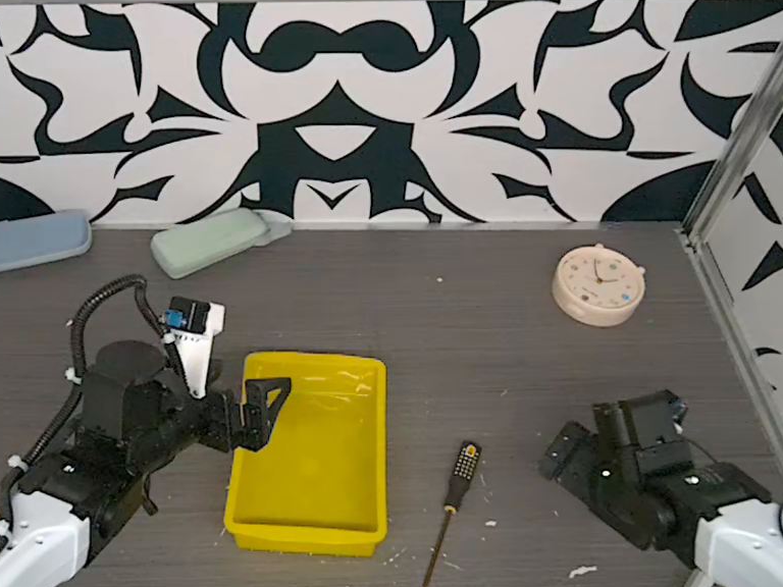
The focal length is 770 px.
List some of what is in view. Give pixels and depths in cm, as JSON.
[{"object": "pink round clock", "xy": [601, 284], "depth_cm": 112.9}]
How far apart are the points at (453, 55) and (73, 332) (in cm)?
70.1
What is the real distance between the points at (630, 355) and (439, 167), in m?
0.394
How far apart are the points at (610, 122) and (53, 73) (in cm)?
79.9
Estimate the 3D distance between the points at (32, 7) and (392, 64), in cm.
48.0
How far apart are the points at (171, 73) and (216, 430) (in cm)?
56.8
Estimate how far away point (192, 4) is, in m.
0.990
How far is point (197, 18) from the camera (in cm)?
100.6
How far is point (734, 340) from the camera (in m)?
1.151
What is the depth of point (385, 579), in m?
0.886
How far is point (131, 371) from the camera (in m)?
0.631
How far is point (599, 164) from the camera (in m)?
1.194
